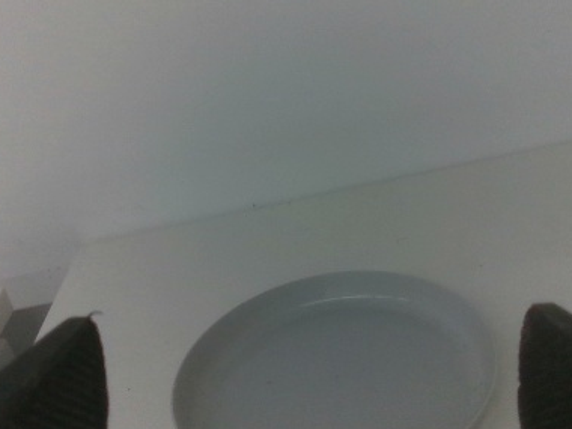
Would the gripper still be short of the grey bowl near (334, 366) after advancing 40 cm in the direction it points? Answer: no
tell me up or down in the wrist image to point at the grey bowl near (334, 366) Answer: down
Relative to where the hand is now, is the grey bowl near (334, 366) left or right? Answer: right
